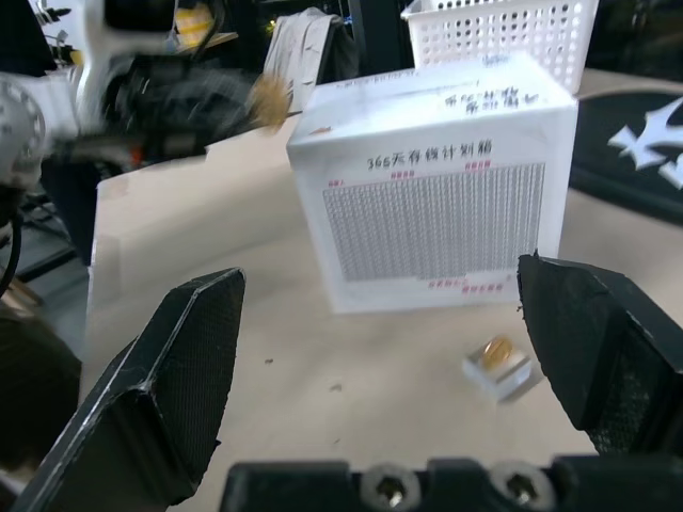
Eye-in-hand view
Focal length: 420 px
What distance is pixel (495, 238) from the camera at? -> About 0.261 m
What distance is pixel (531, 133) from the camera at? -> About 0.222 m
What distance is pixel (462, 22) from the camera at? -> About 0.566 m
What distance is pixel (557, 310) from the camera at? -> About 0.084 m
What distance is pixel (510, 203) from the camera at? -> About 0.247 m
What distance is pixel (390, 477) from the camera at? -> About 0.055 m
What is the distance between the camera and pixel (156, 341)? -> About 0.067 m
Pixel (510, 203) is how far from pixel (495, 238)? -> About 0.025 m
